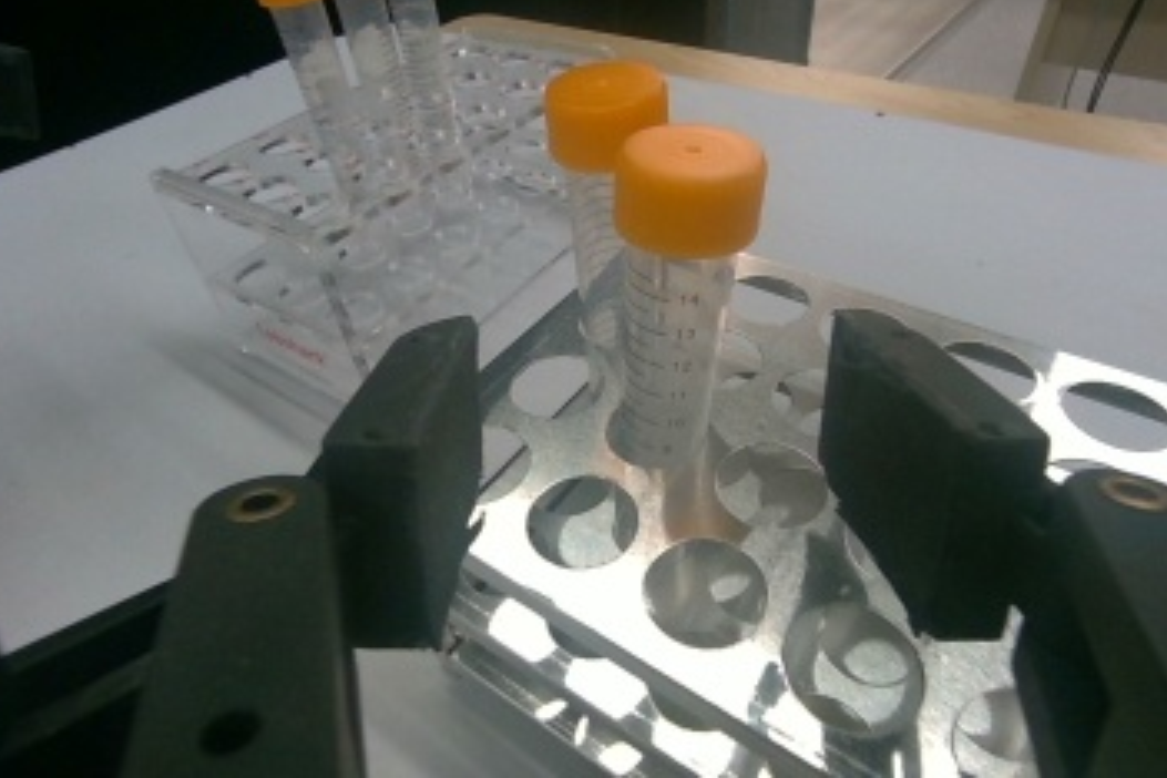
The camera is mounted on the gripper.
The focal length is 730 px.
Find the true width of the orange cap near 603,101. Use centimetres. Just about 2.0 cm.
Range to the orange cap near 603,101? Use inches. Estimated at 4.5 in.
